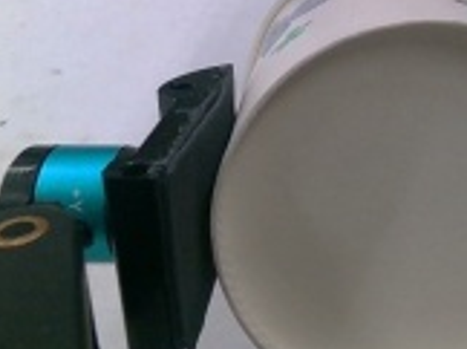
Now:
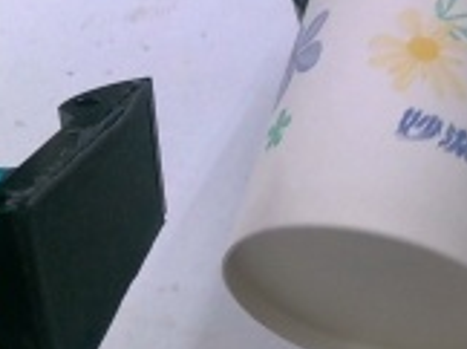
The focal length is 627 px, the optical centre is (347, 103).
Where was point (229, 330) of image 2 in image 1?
hidden
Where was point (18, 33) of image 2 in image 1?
out of view
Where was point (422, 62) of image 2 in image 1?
moved
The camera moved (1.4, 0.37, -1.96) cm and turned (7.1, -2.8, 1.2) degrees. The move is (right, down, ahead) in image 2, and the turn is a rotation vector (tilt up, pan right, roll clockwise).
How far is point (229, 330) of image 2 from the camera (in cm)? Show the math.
Same point in image 1: hidden, so can't triangulate
Estimated depth ≈ 21.9 cm
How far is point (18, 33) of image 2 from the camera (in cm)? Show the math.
Same point in image 1: out of view, so can't triangulate
Estimated depth ≈ 35.1 cm
